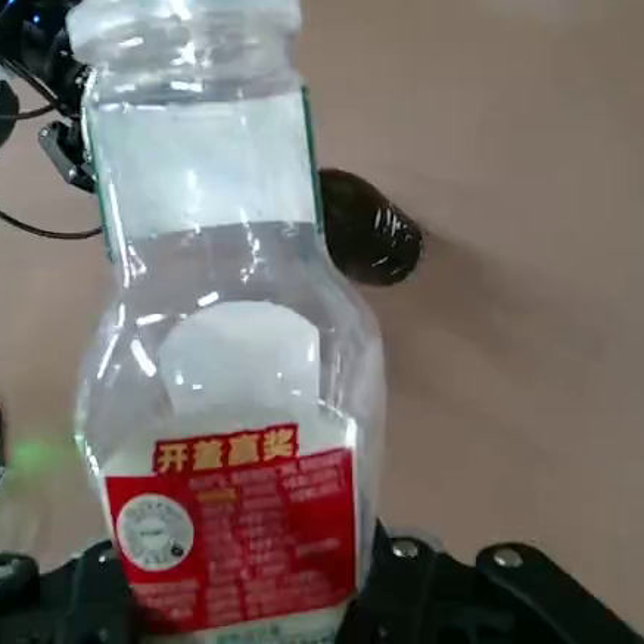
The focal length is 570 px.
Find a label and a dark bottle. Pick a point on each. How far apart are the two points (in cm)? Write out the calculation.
Label: at (235, 537), depth ≈ 8.9 cm
Dark bottle: at (373, 239), depth ≈ 53.2 cm
Gap across the image ≈ 11.8 cm
Depth gap = 53.2 - 8.9 = 44.3 cm
Total distance = √(gap across the image² + depth gap²) = √(11.8² + 44.3²) = 45.8 cm
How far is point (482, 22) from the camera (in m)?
0.64
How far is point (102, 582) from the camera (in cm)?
9.6
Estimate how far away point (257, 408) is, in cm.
8.9
